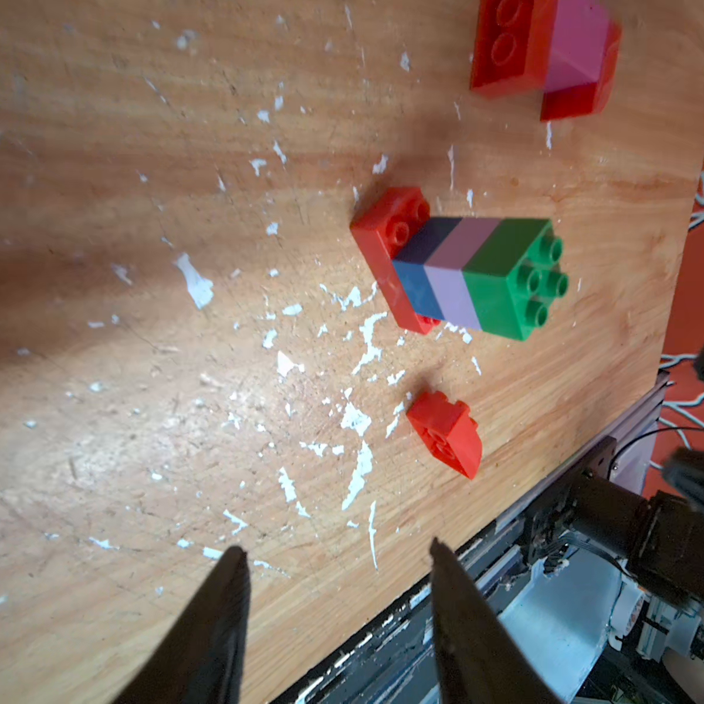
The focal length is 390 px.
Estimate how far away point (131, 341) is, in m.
0.139
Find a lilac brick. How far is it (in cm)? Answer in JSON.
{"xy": [466, 238], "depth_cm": 16.3}
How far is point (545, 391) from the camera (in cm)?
35.4
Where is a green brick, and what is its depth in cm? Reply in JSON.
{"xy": [517, 280], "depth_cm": 14.3}
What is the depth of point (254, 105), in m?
0.147
